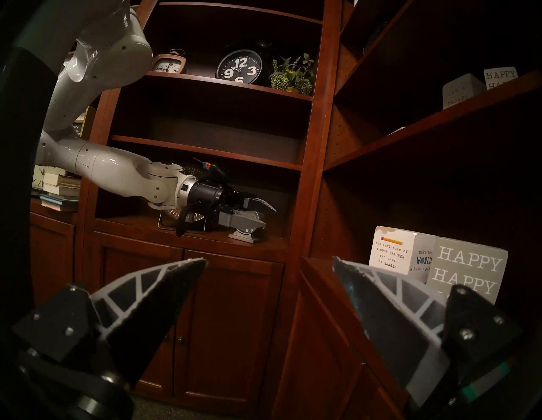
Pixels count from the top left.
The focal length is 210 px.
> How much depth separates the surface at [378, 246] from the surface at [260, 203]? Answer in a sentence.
It's 134 mm deeper.
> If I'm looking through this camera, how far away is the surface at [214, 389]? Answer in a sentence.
It's 702 mm away.
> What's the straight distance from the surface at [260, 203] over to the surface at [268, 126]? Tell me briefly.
Roughly 615 mm.
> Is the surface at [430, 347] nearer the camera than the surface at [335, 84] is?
Yes
